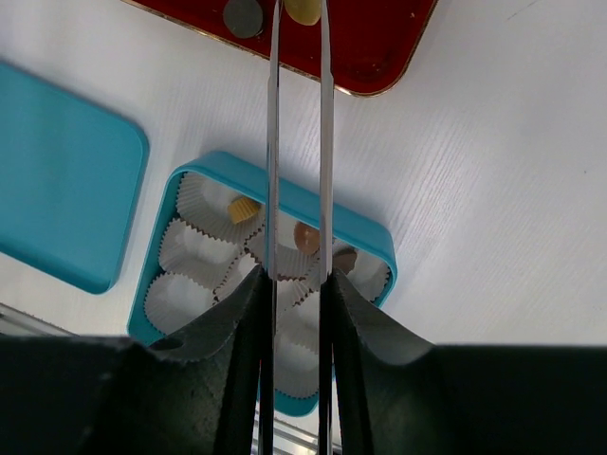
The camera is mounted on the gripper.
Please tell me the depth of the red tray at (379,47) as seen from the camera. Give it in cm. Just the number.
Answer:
26.5
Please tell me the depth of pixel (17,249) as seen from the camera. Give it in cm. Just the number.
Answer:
38.4
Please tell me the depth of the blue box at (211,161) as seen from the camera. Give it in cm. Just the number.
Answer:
28.1
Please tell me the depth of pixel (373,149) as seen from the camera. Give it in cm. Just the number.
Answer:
29.4
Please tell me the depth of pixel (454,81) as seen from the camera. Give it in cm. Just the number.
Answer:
26.7
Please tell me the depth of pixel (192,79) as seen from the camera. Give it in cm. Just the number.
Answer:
29.4
